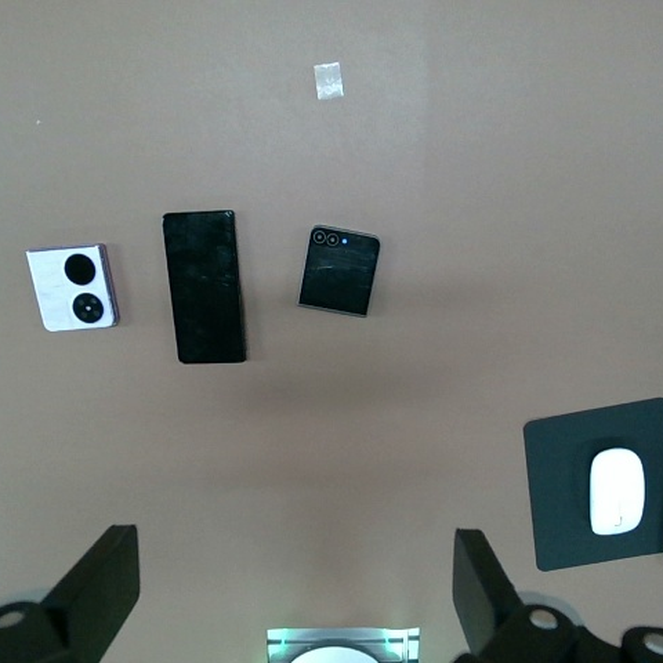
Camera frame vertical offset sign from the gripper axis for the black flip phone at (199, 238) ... Up.
